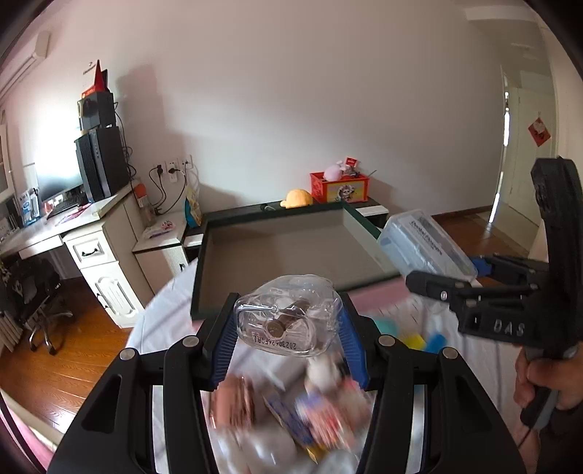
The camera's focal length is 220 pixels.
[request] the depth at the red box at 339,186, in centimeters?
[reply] Close to 129.5 cm.
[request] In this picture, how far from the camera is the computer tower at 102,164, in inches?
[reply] I'd estimate 31.0 in.
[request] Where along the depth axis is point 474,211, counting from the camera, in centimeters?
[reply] Maybe 210.1 cm.
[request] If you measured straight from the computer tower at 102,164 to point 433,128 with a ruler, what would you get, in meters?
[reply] Somewhere around 2.359 m.
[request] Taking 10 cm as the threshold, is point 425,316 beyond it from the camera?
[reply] yes
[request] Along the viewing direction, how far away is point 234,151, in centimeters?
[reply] Roughly 126.0 cm.
